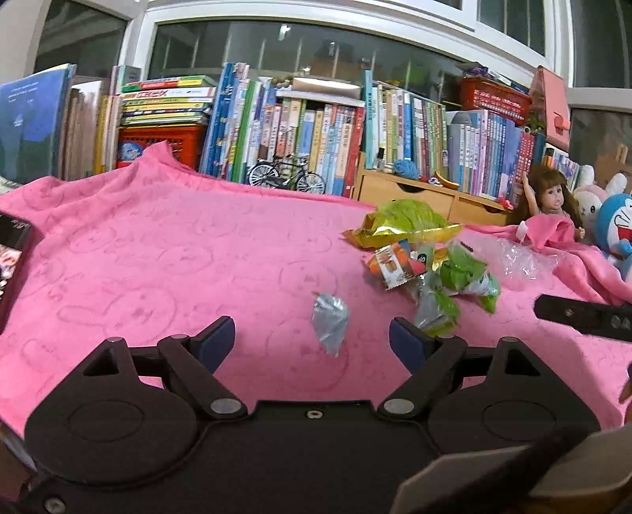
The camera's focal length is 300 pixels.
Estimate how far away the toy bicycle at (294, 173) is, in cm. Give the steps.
True size ≈ 16.5 cm
Edge pixels: (251, 168), (320, 177)
Apparent size = √((320 − 251)² + (177 − 168)²) = 70 px
Depth = focal length × true size / apparent size = 300 × 16.5 / 70 = 70.7 cm
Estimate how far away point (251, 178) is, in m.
0.658
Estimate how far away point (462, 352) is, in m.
0.082
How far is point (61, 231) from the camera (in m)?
0.266
